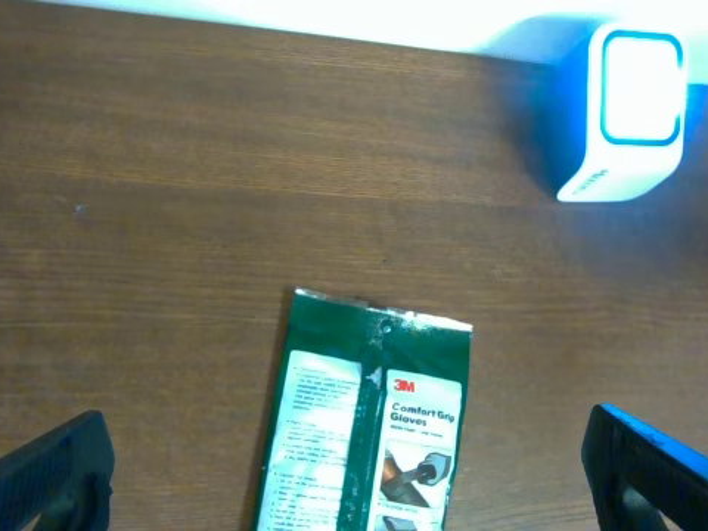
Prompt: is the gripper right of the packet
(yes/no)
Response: No.

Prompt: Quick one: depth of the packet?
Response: 0.341 metres.

